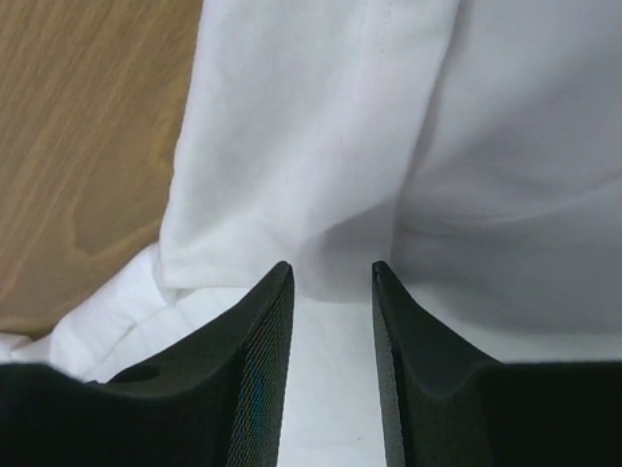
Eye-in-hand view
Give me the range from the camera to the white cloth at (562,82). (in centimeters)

I'd say 10.3 cm.

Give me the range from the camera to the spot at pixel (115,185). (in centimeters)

I'd say 22.7 cm.

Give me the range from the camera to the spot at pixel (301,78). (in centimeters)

I'd say 13.9 cm.

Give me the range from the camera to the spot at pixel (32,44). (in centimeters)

I'd say 21.6 cm.

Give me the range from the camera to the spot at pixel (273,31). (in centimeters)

I'd say 13.5 cm.

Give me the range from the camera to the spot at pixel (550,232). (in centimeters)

I'd say 11.9 cm.

